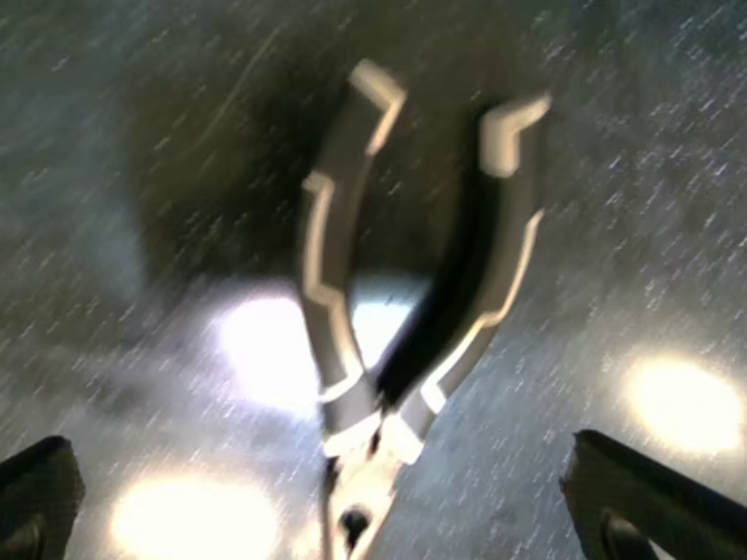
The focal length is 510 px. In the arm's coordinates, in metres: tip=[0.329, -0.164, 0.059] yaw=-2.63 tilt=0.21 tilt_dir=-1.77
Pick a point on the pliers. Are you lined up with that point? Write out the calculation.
Pliers: at (361, 413)
Spot straight below the gripper: (298, 358)
Error right in the picture: about 0.017 m
Error up in the picture: about -0.012 m
Picture right, in the arm's axes = (cos(yaw), sin(yaw)) = (cos(-2.63), sin(-2.63)) = (-0.872, -0.490)
Picture up, in the arm's axes = (-sin(yaw), cos(yaw)) = (0.490, -0.872)
Move = error right * picture right + error up * picture up = 0.017 * (-0.872, -0.490) + (-0.012) * (0.490, -0.872) = (-0.021, 0.002) m
Target = tip + move = (0.329, -0.164) + (-0.021, 0.002) = (0.308, -0.162) m
Distance to move = sqrt((-0.021)^2 + 0.002^2) = 0.021 m
Lined up (within 0.02 m)? 0.021 >= 0.02, so no
